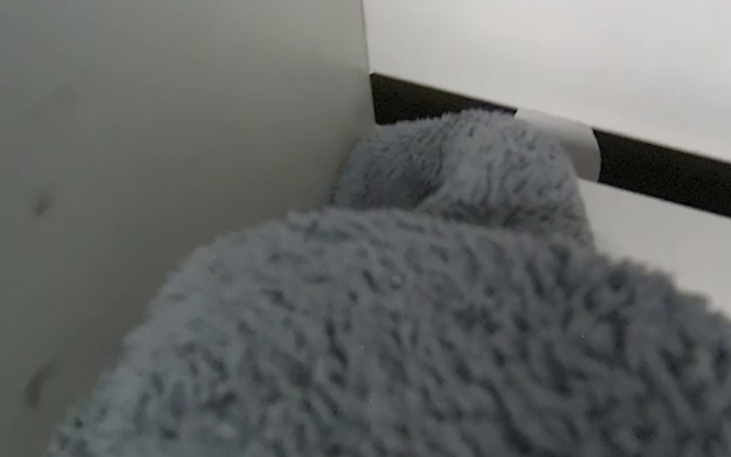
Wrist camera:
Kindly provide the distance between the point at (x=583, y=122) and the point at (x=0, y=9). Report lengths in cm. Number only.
10.6
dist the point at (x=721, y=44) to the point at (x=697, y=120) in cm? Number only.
1.8
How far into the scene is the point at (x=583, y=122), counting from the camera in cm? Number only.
13.0
